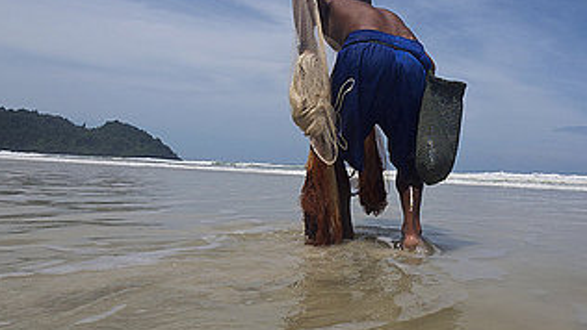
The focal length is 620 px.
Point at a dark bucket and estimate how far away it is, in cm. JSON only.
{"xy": [439, 128], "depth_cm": 262.9}
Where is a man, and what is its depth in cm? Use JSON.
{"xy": [376, 93], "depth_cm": 261.1}
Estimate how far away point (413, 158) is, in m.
2.640
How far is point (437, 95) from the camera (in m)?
2.629
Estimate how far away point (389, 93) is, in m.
2.620
